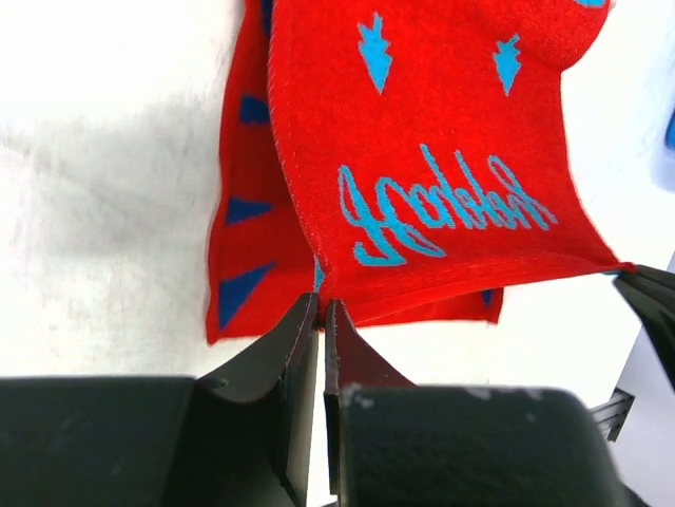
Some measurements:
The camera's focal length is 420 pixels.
Can you tell me which is farther away, point [54, 48] or point [618, 181]? Reply in plain English.
The farther one is point [618, 181].
Estimate depth: point [58, 151]. Reply in plain English.
17.0 cm.
what is distance between point [151, 132] and point [508, 108]
Reply in plain English.
The distance is about 22.8 cm.
